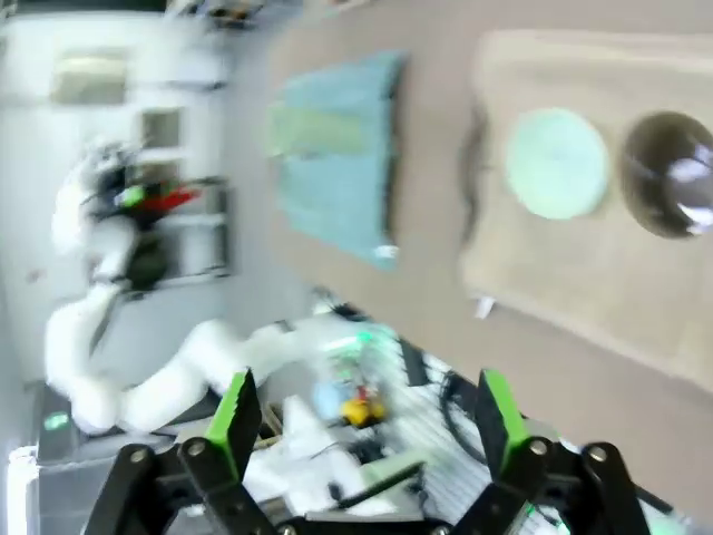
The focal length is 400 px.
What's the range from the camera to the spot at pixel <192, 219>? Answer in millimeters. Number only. 3948
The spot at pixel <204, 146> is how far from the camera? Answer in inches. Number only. 155.4
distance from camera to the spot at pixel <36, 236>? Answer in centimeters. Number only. 312.9
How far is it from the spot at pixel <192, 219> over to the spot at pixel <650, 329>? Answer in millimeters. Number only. 4209
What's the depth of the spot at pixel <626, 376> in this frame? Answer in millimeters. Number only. 375
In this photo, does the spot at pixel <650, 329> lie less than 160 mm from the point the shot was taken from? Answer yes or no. No
